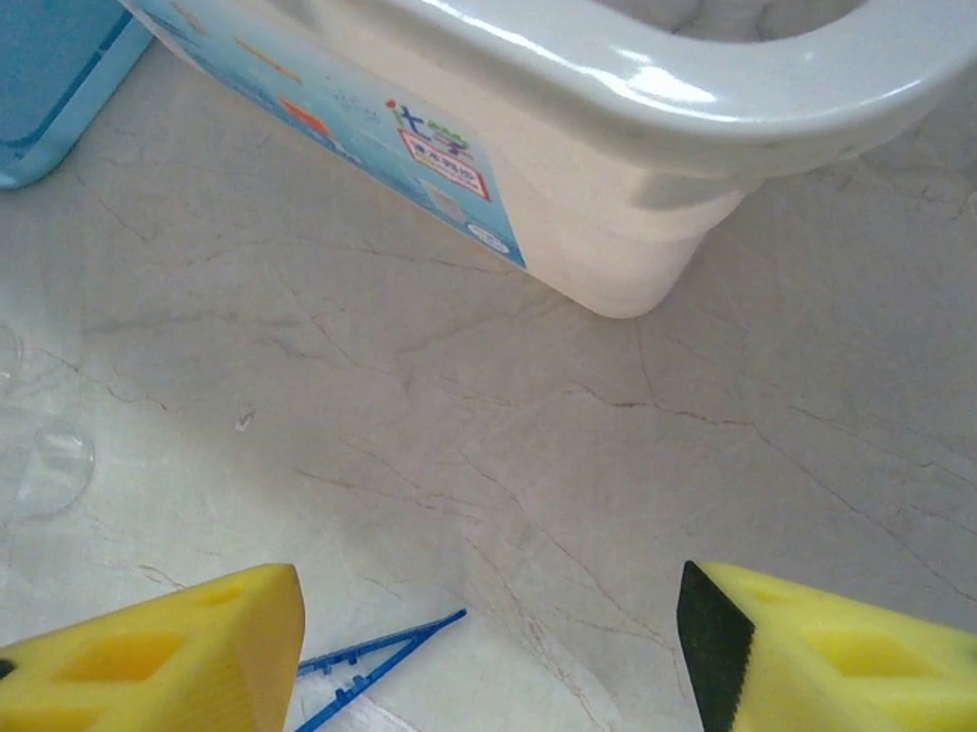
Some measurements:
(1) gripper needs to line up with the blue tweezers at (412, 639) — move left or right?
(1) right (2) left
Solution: (2) left
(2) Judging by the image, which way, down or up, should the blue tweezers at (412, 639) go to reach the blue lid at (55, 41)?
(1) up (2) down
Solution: (1) up
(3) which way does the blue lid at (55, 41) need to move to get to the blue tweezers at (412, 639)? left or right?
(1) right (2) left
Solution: (1) right
